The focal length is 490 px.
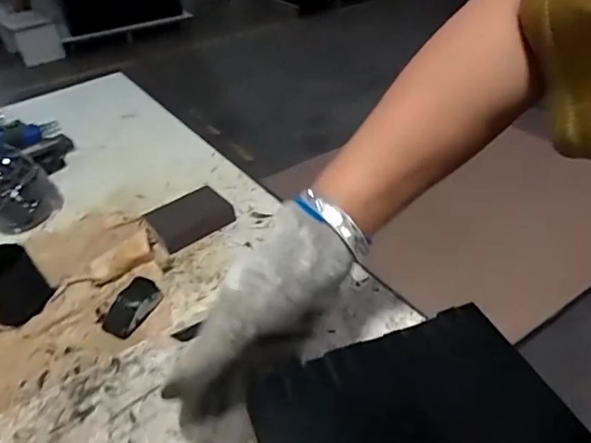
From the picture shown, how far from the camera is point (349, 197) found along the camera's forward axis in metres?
0.32

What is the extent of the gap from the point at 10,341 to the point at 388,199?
40.3cm

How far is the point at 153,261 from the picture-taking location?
1.921ft

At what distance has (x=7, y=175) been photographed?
645 millimetres

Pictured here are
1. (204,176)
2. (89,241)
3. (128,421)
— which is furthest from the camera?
(204,176)

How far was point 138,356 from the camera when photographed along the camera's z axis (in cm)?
46.6

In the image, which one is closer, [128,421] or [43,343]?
[128,421]

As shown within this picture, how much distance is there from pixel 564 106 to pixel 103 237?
0.53 metres

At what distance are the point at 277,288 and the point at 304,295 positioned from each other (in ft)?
0.07

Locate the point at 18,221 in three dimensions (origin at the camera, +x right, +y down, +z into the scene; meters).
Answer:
(-0.376, 0.000, 0.672)

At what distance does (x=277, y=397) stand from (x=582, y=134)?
21.1 centimetres

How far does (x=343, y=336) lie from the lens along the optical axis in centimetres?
46.5

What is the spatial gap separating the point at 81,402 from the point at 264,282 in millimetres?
248

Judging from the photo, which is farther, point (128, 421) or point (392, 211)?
point (128, 421)

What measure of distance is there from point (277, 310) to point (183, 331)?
0.22 m

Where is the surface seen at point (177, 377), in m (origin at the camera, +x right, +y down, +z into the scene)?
(-0.067, 0.089, 0.281)

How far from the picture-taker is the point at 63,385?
0.45 metres

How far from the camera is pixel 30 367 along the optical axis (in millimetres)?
480

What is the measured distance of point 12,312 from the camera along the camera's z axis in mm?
522

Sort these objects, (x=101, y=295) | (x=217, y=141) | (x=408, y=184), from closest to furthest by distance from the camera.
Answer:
(x=408, y=184) → (x=101, y=295) → (x=217, y=141)

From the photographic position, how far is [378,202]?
0.32 meters

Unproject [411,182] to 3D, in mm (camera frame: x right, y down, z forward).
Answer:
(76, -26, 325)

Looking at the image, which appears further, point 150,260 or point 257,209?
point 257,209
